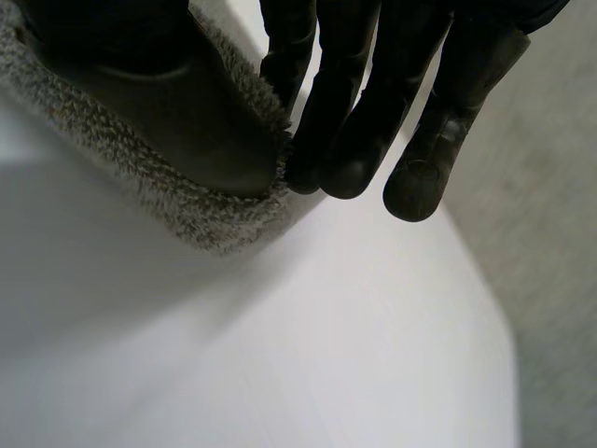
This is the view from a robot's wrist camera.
Are the camera and the spot at x=490, y=147 less than 89 cm apart? (yes/no)
=> Yes
Estimate the camera's range to the spot at x=553, y=160. [cm] Round it.
=> 55 cm
Is the camera more than 20 cm away from the spot at x=581, y=77? (yes/no)
=> Yes
Tell me the distance between the camera and the spot at x=596, y=343. [cm] Round it.
=> 59 cm
Q: distance between the spot at x=581, y=77 and the spot at x=513, y=191 in cm? Round it.
=> 18 cm
depth of the spot at x=471, y=246
[cm] Round it.
=> 64 cm
Guess how far the spot at x=561, y=222 is from the lens. [cm] Round it.
=> 57 cm
Say the depth of the spot at x=513, y=191. [cm] Round it.
=> 59 cm
